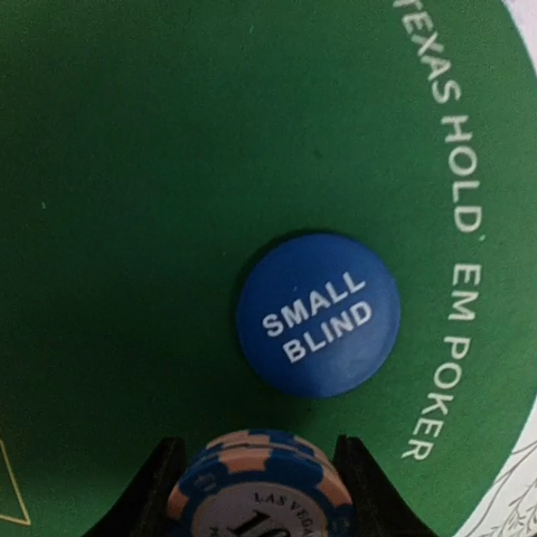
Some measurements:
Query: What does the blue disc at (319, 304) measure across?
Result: ~4.8 centimetres
